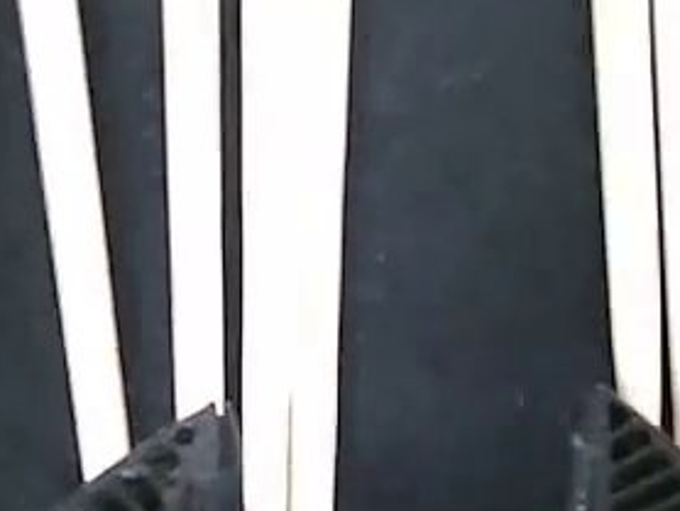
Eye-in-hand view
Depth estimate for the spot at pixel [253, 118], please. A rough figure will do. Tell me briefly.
The depth of the spot at pixel [253, 118] is 5 in.

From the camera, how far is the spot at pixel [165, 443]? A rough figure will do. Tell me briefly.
Measured from the camera, the spot at pixel [165, 443] is 5 in away.

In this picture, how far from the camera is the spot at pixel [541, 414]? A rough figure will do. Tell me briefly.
The z-distance from the camera to the spot at pixel [541, 414] is 6 in.

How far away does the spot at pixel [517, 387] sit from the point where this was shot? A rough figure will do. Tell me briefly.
Relative to the camera, the spot at pixel [517, 387] sits at a depth of 6 in.

